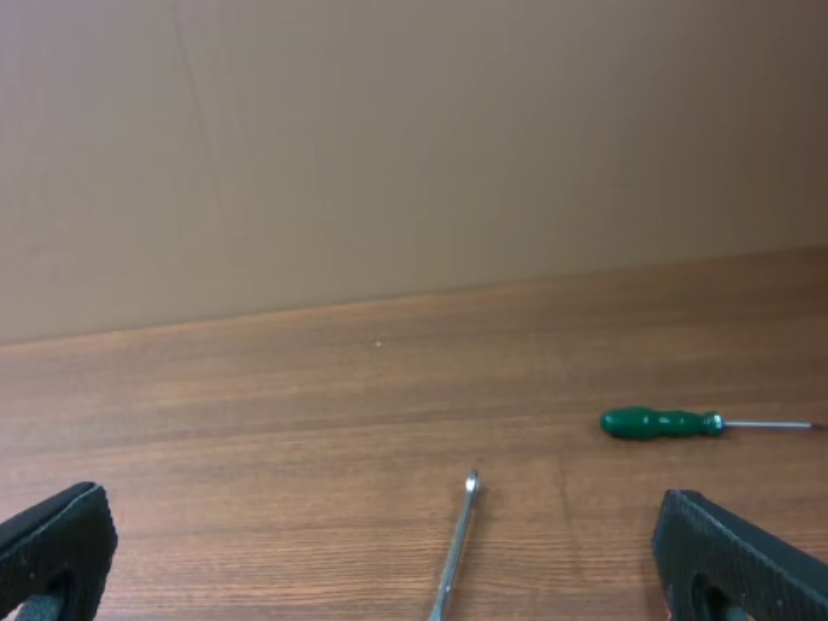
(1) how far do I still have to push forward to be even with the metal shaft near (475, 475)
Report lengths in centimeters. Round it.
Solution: approximately 21 centimetres
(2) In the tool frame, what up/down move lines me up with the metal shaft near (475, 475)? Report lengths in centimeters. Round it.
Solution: 18 centimetres down
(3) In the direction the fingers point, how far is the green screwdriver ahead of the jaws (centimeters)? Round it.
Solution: approximately 23 centimetres
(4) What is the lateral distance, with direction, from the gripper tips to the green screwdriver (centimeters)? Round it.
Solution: 17 centimetres right
